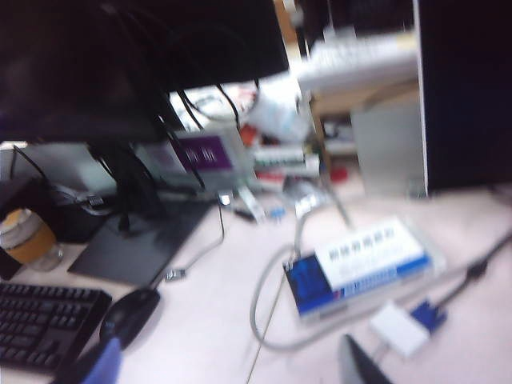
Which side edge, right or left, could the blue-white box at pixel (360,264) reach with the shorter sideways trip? right
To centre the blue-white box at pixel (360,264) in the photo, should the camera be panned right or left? right
